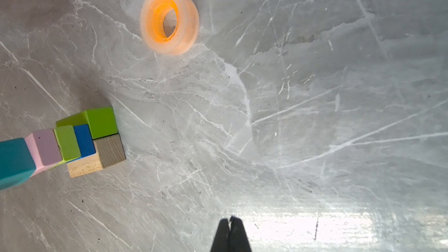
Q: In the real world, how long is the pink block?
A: Along its longest axis, the pink block measures 3.2 cm.
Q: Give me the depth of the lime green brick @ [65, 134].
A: The distance between the camera and the lime green brick @ [65, 134] comes out to 19.9 cm.
